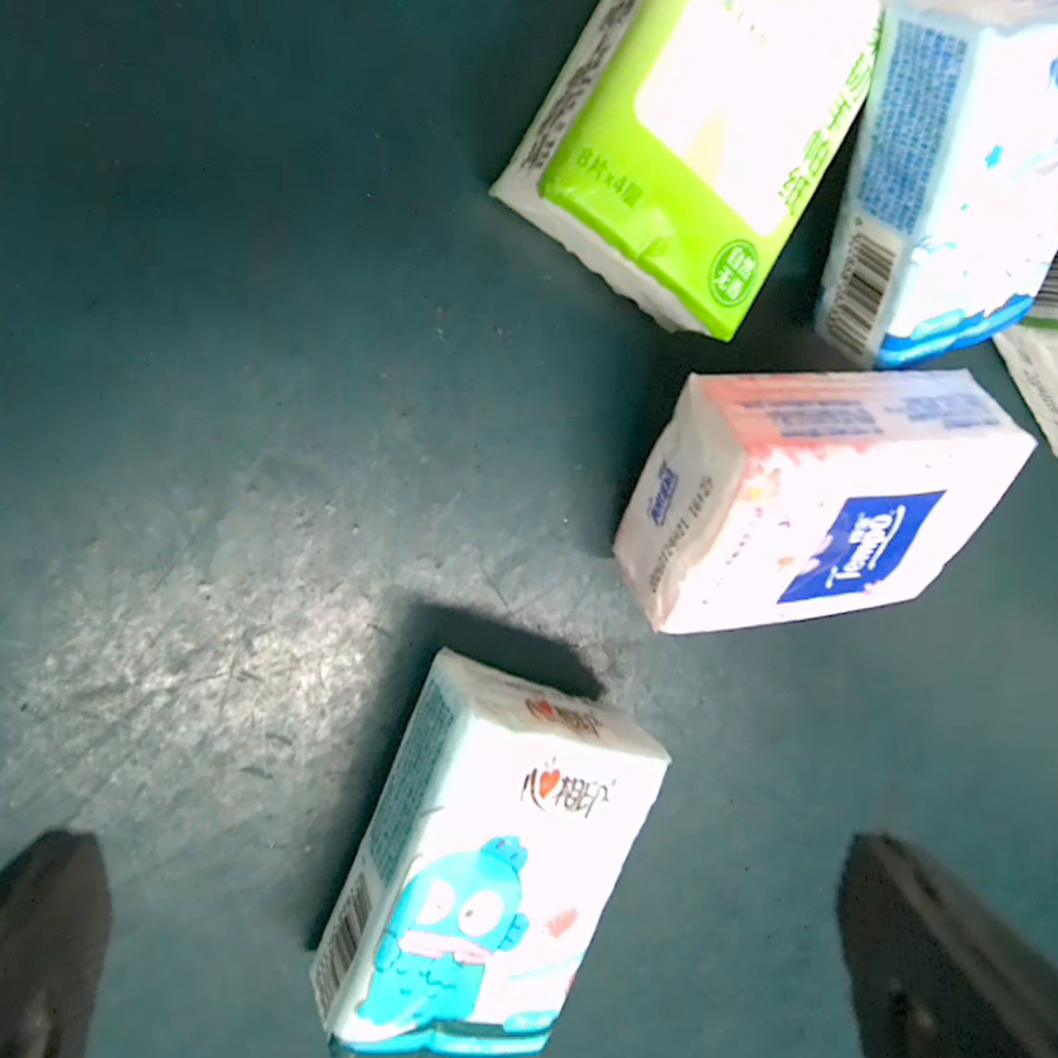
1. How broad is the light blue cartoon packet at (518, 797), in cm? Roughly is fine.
5 cm
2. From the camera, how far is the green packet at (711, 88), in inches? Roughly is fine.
6 in
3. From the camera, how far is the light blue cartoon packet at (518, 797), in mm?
168 mm
